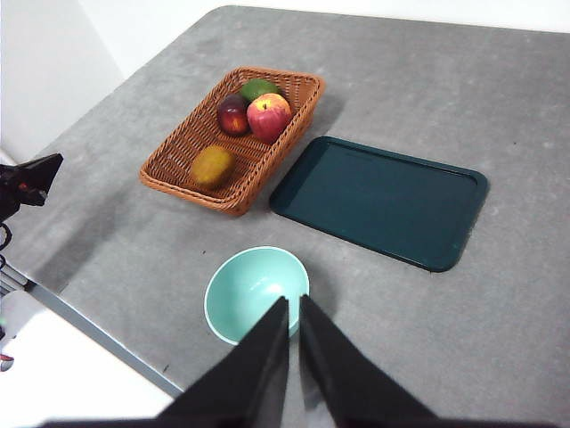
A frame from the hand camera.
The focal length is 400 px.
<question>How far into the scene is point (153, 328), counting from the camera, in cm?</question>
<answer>50.5 cm</answer>
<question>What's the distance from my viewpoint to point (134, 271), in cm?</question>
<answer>56.8 cm</answer>
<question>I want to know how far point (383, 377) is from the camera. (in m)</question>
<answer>0.078 m</answer>
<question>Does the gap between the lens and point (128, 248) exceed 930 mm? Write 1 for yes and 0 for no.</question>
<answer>0</answer>
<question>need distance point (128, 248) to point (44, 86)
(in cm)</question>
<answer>109.9 cm</answer>
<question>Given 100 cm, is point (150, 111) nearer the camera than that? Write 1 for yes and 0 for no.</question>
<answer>1</answer>
